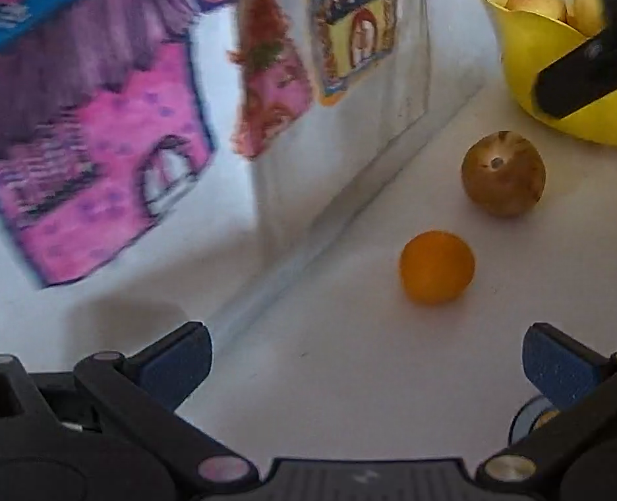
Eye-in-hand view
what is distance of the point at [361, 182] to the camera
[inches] 10.4 in
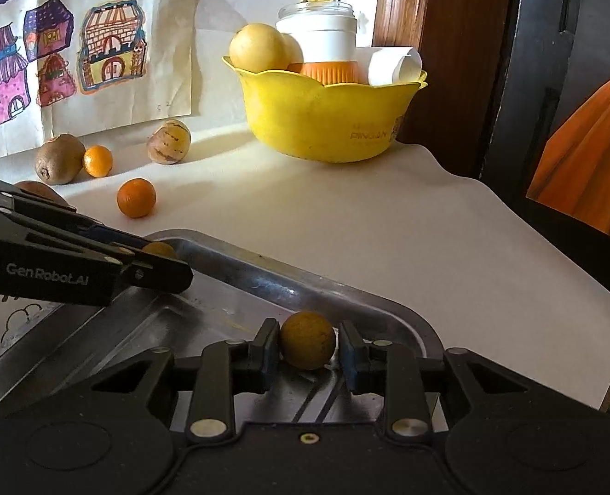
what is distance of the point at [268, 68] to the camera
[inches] 10.9 in
